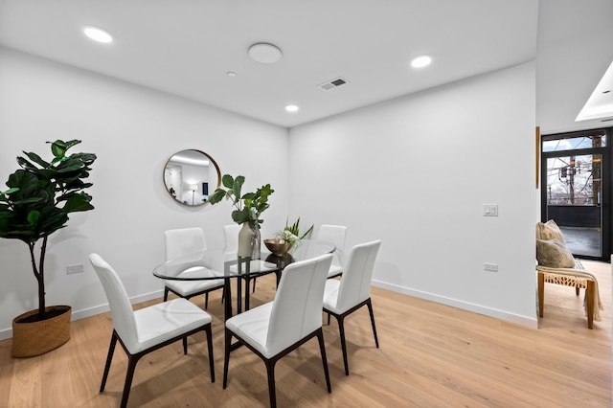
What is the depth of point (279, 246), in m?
2.41
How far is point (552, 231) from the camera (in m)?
3.08
